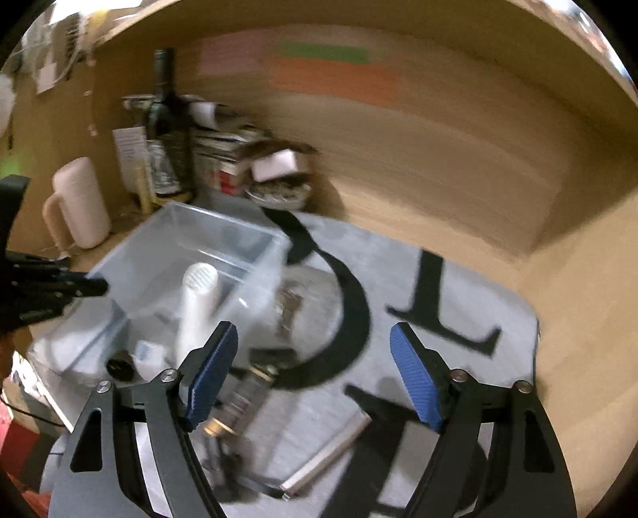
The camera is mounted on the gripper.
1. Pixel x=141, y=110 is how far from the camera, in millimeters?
289 mm
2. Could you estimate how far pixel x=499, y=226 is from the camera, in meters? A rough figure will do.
0.32 m
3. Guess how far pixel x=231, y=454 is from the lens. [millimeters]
146 mm
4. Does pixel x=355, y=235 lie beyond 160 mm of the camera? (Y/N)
Y
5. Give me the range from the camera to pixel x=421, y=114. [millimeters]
285 mm
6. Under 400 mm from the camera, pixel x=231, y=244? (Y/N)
Y
